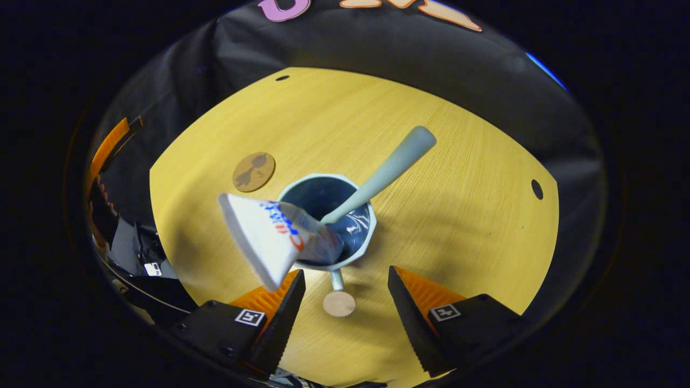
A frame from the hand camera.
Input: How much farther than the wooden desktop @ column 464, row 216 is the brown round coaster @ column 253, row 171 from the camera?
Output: The extra depth of the brown round coaster @ column 253, row 171 over the wooden desktop @ column 464, row 216 is 64 millimetres.
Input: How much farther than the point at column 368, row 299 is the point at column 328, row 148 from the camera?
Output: The extra depth of the point at column 328, row 148 over the point at column 368, row 299 is 103 millimetres.
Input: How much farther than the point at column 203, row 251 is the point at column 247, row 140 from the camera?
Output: The extra depth of the point at column 247, row 140 over the point at column 203, row 251 is 99 millimetres.
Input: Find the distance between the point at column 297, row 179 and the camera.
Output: The distance from the camera to the point at column 297, row 179 is 256 millimetres.
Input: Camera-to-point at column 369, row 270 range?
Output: From the viewpoint of this photo, the point at column 369, row 270 is 190 millimetres away.
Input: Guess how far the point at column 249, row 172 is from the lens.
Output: The photo places the point at column 249, row 172 at a depth of 270 millimetres.
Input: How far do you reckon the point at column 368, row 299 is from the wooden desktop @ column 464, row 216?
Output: Taking depth into account, the point at column 368, row 299 and the wooden desktop @ column 464, row 216 are 182 millimetres apart.
